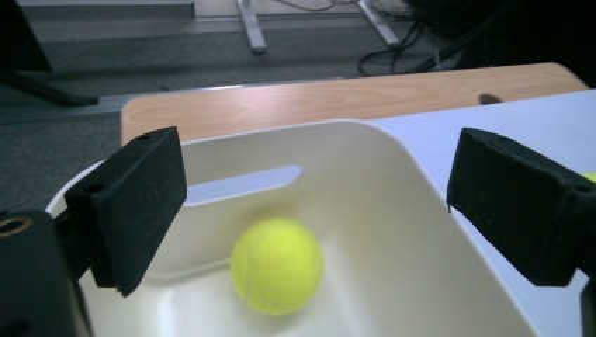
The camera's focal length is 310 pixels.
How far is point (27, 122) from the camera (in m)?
1.060
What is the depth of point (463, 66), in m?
1.533
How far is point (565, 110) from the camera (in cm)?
48.9
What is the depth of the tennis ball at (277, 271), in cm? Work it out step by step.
Actual size ≈ 6.7 cm
Edge pixels: (277, 218), (277, 313)
Apparent size = 313 − 218 = 95 px
Distance from the camera = focal length × actual size / apparent size = 310 × 6.7 / 95 = 21.9 cm
